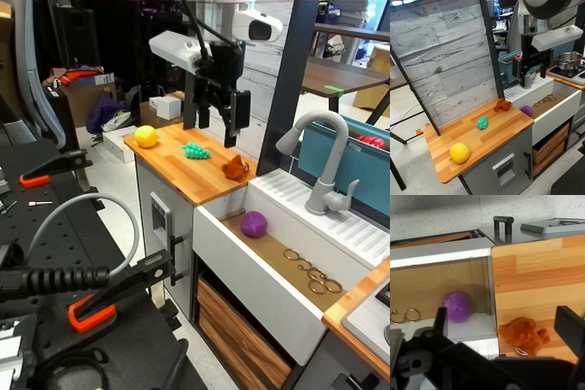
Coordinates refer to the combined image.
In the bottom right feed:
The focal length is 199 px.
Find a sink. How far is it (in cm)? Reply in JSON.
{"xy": [402, 262], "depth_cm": 32.7}
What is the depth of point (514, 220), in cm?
85.8
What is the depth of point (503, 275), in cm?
32.2
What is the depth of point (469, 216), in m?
0.850
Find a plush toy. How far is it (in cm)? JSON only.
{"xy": [523, 336], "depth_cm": 32.5}
